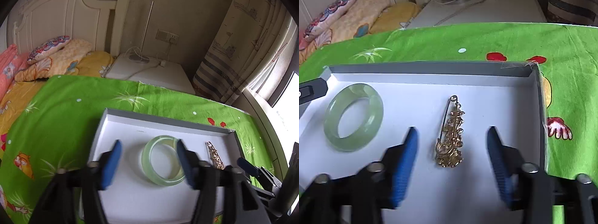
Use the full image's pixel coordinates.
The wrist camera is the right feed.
| the gold filigree brooch pin located at column 451, row 132 width estimate (cm) | 2 |
| the gold filigree brooch pin located at column 451, row 132 or the white nightstand located at column 481, row 7 farther away | white nightstand |
| distance from the tray located at column 432, row 67 to the gold filigree brooch pin located at column 451, row 132 (cm) | 8 |
